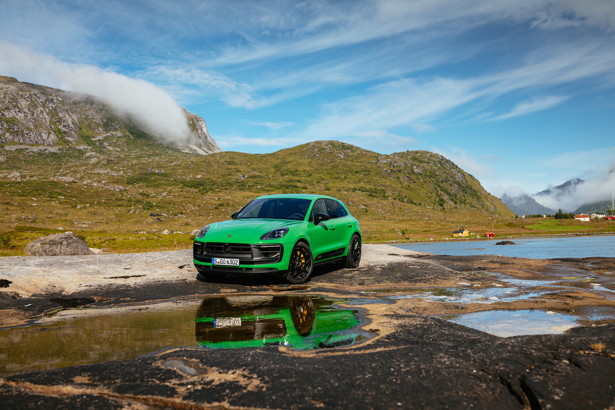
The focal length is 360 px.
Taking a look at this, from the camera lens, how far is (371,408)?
93.1 inches

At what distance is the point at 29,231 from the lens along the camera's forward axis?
1088 inches

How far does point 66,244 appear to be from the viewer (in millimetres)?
14453

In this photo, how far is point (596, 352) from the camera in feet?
11.0

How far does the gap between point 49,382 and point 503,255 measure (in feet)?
75.4

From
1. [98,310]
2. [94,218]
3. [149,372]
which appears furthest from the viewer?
[94,218]

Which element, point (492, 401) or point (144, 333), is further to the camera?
point (144, 333)

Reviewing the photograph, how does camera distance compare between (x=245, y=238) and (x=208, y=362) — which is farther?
(x=245, y=238)

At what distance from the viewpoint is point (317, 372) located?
2.96 metres

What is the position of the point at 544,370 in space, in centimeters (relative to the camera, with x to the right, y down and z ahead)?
(193, 135, 296)

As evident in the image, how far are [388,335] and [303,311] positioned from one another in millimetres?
1816

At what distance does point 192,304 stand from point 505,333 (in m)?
4.72

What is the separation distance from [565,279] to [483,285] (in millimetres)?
2543

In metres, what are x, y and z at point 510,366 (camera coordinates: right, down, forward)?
(1.70, 1.36, 3.06)

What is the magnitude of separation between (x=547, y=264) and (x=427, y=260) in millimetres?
3844

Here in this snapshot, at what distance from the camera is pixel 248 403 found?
2.45 metres

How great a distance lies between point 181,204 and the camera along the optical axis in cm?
6881

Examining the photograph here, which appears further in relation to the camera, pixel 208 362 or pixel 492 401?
pixel 208 362

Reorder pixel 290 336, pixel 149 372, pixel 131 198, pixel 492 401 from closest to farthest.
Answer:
pixel 492 401
pixel 149 372
pixel 290 336
pixel 131 198

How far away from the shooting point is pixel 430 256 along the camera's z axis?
14242mm

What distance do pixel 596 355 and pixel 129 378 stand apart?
4039 millimetres

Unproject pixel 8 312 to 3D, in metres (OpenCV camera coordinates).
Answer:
(-4.47, 1.61, 5.43)

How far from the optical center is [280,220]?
869cm
